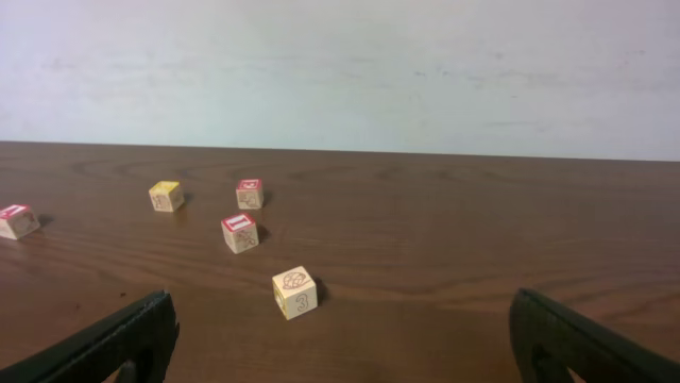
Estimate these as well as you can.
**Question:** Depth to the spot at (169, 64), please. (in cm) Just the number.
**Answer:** 61.3

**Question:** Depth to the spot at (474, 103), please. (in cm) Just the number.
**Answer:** 57.7

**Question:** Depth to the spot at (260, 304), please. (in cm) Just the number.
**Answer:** 32.1

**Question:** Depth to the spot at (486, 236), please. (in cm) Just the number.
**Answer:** 40.6

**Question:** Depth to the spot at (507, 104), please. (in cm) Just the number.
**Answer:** 57.1

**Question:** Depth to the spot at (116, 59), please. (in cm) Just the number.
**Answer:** 62.1

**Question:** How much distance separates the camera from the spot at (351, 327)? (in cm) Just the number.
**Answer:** 29.8

